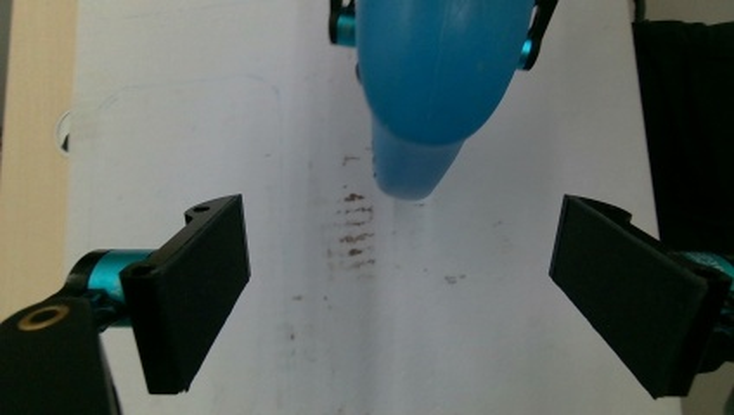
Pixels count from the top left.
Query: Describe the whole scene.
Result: Two black gripper pads with teal metal fittings face each other over a whitish surface with dark brown marks. A smooth, rounded blue object with a narrower tip comes in from the top, and there is pale wood along the left side and something black at the right.
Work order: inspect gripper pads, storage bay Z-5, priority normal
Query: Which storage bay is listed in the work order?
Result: The work order lists storage bay Z-5.
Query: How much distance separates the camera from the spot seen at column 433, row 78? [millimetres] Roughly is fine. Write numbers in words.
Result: one hundred six millimetres
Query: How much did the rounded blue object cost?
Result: The photo can't tell me what the blue object cost.
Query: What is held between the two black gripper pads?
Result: Nothing is held between the two black pads.
